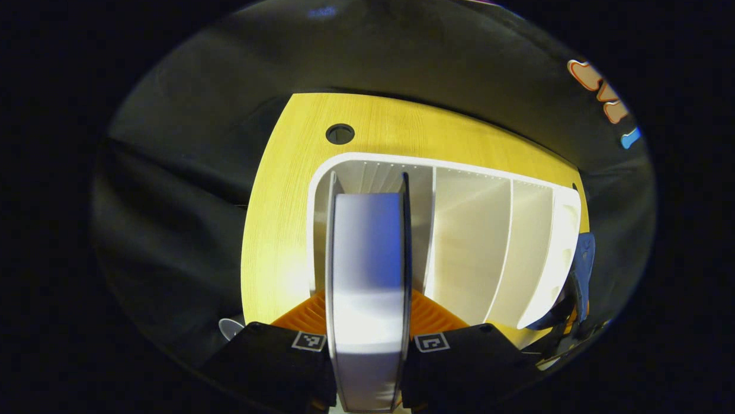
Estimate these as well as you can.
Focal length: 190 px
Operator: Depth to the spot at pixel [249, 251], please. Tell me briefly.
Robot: Close to 25.1cm.
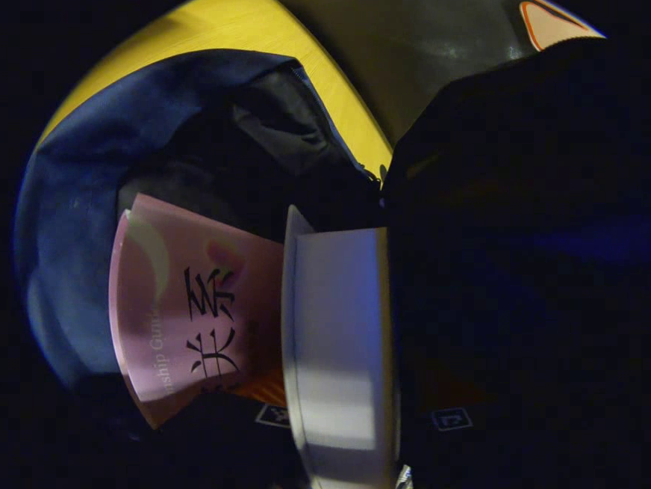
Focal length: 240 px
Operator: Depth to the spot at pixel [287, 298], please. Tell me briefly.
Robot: Close to 7.6cm.
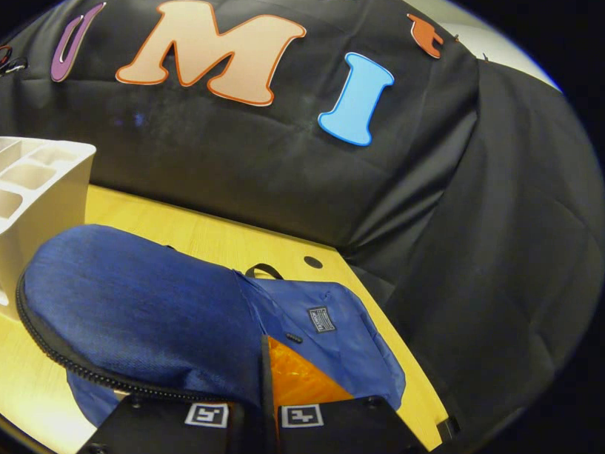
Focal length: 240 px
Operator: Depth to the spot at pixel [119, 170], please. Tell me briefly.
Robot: Close to 44.8cm.
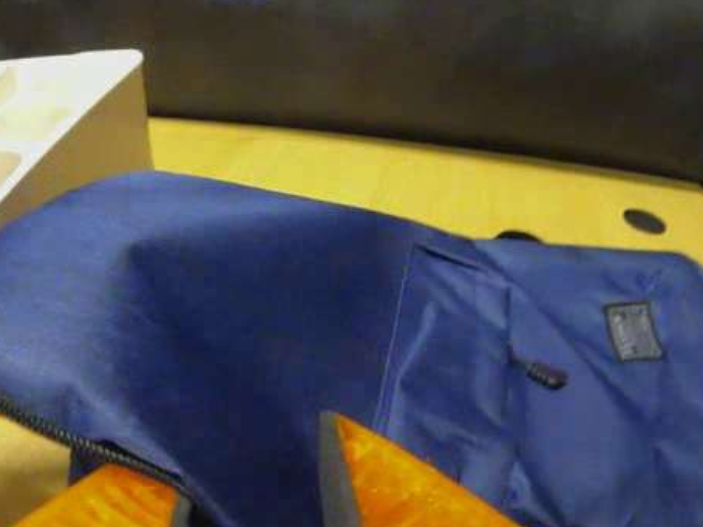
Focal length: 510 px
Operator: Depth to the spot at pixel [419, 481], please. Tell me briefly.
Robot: Close to 11.1cm.
